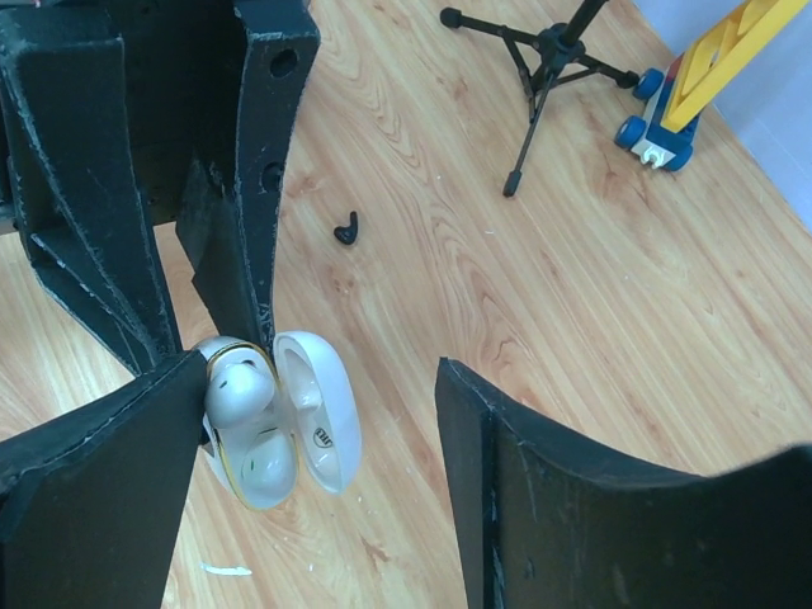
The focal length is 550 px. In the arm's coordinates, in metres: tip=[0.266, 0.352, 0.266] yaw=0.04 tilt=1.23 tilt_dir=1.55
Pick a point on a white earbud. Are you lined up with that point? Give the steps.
White earbud: at (240, 393)
Going straight down, the gripper lands at: (318, 368)
Error right in the image ~ -0.021 m
Error up in the image ~ -0.007 m
Image right, in the arm's axes = (cos(yaw), sin(yaw)) = (cos(0.04), sin(0.04)) = (0.999, 0.040)
Image up, in the arm's axes = (-sin(yaw), cos(yaw)) = (-0.040, 0.999)
Move = error right * image right + error up * image up = -0.021 * (0.999, 0.040) + (-0.007) * (-0.040, 0.999) = (-0.021, -0.008) m
New position = tip + move = (0.266, 0.352) + (-0.021, -0.008) = (0.245, 0.344) m
Distance to move = sqrt((-0.021)**2 + (-0.008)**2) = 0.022 m
Lined up (within 0.02 m)? 0.022 >= 0.02, so no
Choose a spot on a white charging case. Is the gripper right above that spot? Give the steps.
White charging case: at (311, 411)
Going straight down, the gripper lands at: (318, 368)
Error right in the image ~ 0.000 m
Error up in the image ~ -0.009 m
Image right, in the arm's axes = (cos(yaw), sin(yaw)) = (cos(0.04), sin(0.04)) = (0.999, 0.040)
Image up, in the arm's axes = (-sin(yaw), cos(yaw)) = (-0.040, 0.999)
Move = error right * image right + error up * image up = 0.000 * (0.999, 0.040) + (-0.009) * (-0.040, 0.999) = (0.000, -0.009) m
New position = tip + move = (0.266, 0.352) + (0.000, -0.009) = (0.266, 0.343) m
Distance to move = sqrt(0.000**2 + (-0.009)**2) = 0.009 m
Lined up (within 0.02 m)? 0.009 < 0.02, so yes
